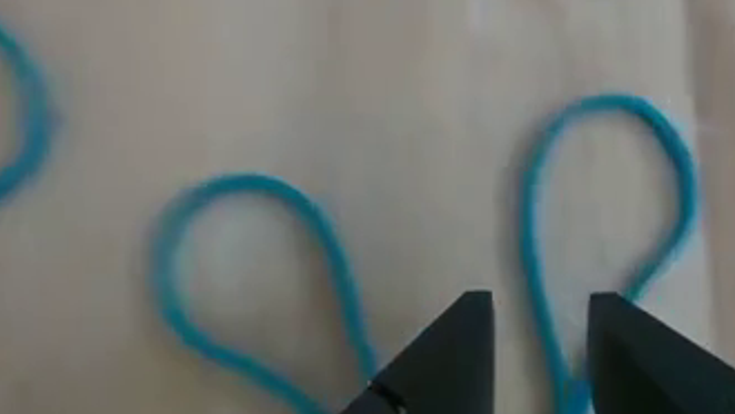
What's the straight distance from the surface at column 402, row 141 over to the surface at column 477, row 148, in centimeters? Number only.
1.3
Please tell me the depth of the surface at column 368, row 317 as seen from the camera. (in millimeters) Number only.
120
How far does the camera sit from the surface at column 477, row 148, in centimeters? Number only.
12.6
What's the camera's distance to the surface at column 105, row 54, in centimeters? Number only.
12.4
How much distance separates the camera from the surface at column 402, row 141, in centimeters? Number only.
12.5
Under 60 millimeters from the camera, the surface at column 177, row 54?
no
